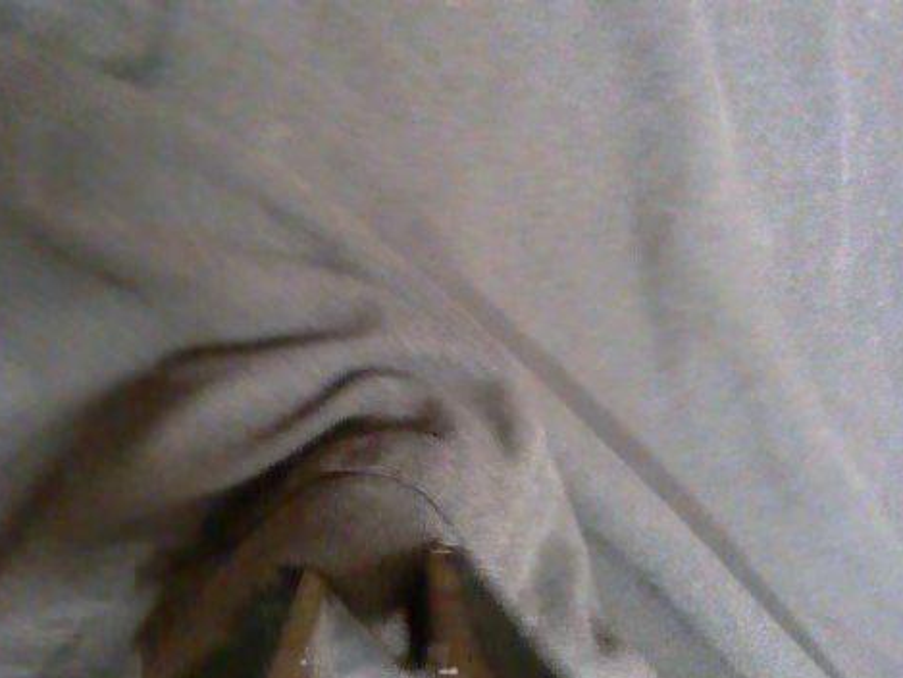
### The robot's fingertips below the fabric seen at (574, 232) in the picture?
Yes.

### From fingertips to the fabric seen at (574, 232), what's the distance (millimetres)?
114 mm away.

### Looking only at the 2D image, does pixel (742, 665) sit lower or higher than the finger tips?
In the 2D image, pixel (742, 665) appears lower than the finger tips.

